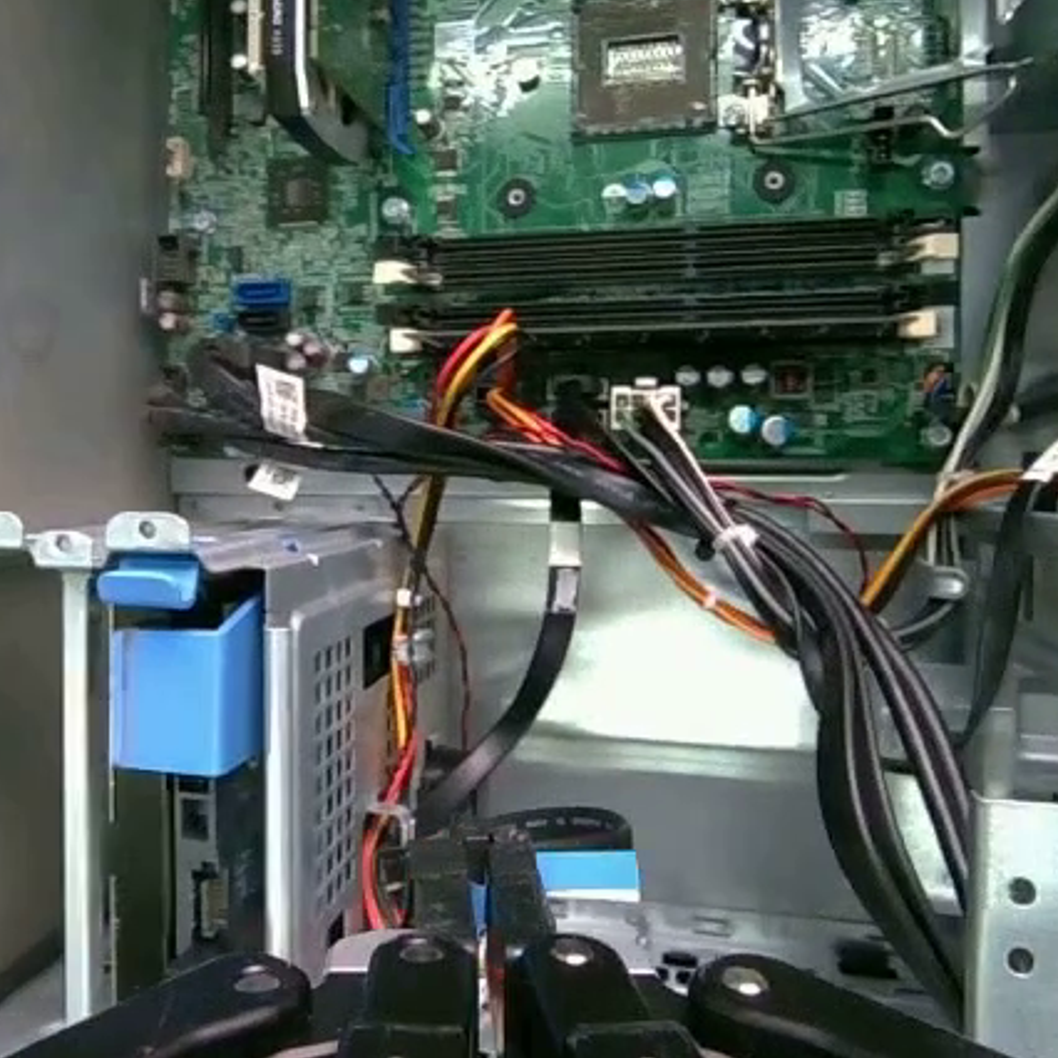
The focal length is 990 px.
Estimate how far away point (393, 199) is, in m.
0.309
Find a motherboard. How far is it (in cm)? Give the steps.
Position in the image: (646, 113)
Opposite edges: (167, 159), (971, 173)
Size in the image = √((971 - 167)² + (173 - 159)²) = 804 px
Physical size ≈ 24.4 cm
Depth = focal length · physical size / size in the image = 990 · 24.4 / 804 = 30.0 cm
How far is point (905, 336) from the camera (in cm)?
25.8
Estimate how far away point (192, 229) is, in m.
0.329
